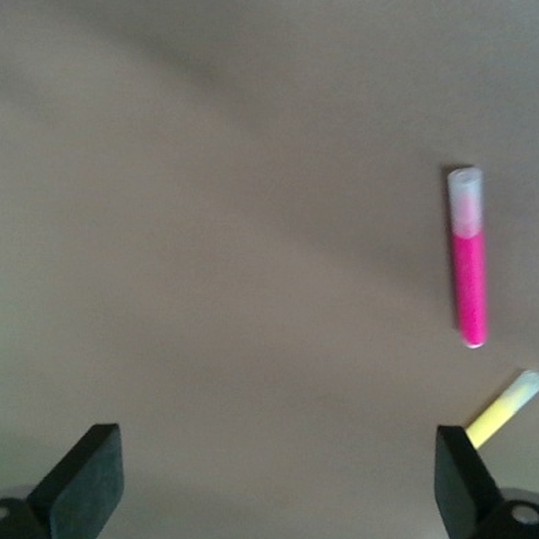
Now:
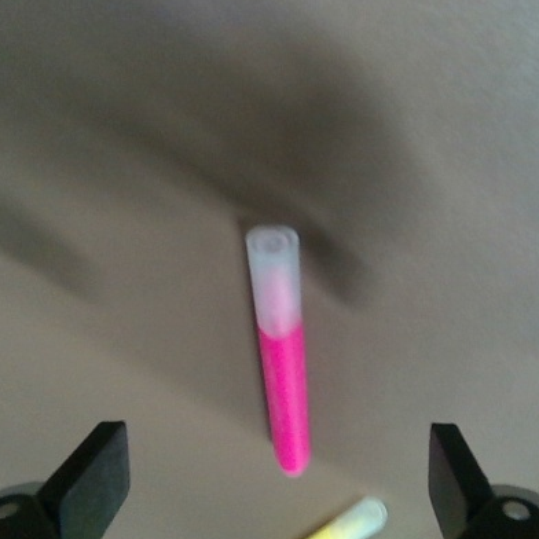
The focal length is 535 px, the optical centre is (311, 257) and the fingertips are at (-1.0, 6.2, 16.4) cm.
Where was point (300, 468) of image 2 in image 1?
[481, 341]
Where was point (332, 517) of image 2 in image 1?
[500, 391]
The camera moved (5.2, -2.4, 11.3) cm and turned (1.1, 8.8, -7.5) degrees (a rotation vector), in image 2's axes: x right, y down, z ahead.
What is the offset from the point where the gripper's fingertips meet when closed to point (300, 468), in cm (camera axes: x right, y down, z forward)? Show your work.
In image 1: (481, 341)
Lens distortion: small
Without the rotation = (481, 341) rotated by (-1.1, -8.8, 7.5) degrees = (382, 364)
Parallax in y = 364 - 468 = -104 px
Pixels from centre = 364 - 257 = 107 px
Depth = (focal length * move down - pixels from centre * move ahead) / parallax = (535 * (-2.4) - 107 * 11.3) / (-104) = (-1284 - 1209.1) / (-104) = -2493.1 / (-104) = 24.0 cm
Right of the camera = (x - centre x) * depth / focal length = (300 - 311) * 24.0 / 535 = -0.5 cm
Down from the camera = (y - centre y) * depth / focal length = (468 - 257) * 24.0 / 535 = 9.5 cm
Offset = (right, down, depth) - fingertips = (-0.5, 9.5, 24.0) - (-1.0, 6.2, 16.4) = (0.5, 3.3, 7.6) cm
Would the fingertips close on that exact spot? no
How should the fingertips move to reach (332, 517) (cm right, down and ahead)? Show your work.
In image 1: (500, 391)
Lens distortion: small
Without the rotation = (500, 391) rotated by (-1.1, -8.8, 7.5) degrees = (394, 414)
Parallax in y = 414 - 517 = -103 px
Pixels from centre = 414 - 257 = 157 px
Depth = (focal length * move down - pixels from centre * move ahead) / parallax = (535 * (-2.4) - 157 * 11.3) / (-103) = (-1284 - 1774.1) / (-103) = -3058.1 / (-103) = 29.7 cm
Right of the camera = (x - centre x) * depth / focal length = (332 - 311) * 29.7 / 535 = 1.2 cm
Down from the camera = (y - centre y) * depth / focal length = (517 - 257) * 29.7 / 535 = 14.4 cm
Offset = (right, down, depth) - fingertips = (1.2, 14.4, 29.7) - (-1.0, 6.2, 16.4) = (2.2, 8.2, 13.3) cm
Would the fingertips close on that exact spot? no
